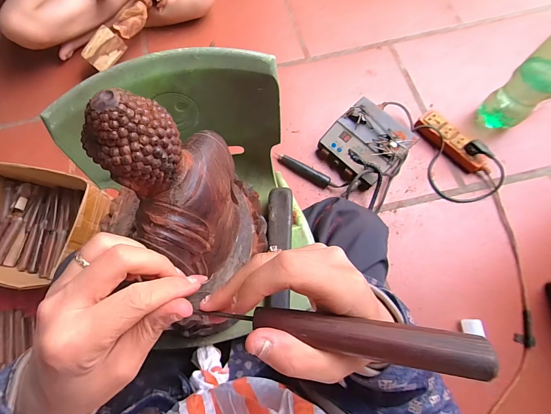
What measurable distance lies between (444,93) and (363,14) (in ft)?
1.135

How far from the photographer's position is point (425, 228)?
2.525 feet

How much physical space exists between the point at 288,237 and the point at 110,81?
32.7 centimetres

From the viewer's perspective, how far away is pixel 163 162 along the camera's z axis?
18.1cm

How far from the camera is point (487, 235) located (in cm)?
75.1

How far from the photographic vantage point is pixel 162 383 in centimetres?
44.1

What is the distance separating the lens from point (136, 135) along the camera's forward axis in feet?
0.538

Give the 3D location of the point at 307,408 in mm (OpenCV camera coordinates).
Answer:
(26, 175, 285)

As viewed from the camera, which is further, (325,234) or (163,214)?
(325,234)

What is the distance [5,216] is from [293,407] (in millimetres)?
811

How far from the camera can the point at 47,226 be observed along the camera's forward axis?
0.714m

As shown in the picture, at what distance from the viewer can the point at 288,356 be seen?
0.542 ft

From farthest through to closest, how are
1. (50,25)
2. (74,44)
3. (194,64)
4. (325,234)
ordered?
(74,44)
(50,25)
(325,234)
(194,64)

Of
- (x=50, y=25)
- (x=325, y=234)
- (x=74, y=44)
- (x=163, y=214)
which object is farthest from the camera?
(x=74, y=44)

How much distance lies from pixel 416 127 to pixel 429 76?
0.680 ft

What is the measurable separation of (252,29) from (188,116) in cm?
70.3

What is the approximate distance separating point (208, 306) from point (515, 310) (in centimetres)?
76.2

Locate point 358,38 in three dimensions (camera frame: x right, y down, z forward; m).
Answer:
(0.246, -0.512, 0.915)

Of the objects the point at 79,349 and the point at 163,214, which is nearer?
the point at 79,349

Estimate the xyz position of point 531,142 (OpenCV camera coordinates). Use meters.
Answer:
(0.649, -0.170, 0.845)

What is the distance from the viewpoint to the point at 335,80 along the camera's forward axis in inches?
34.78

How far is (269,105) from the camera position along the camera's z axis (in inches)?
15.54

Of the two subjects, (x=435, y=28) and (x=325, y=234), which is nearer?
(x=325, y=234)
